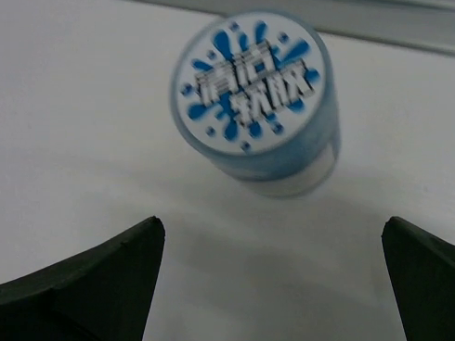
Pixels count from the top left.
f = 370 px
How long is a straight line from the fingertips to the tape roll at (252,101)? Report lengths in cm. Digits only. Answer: 5.1
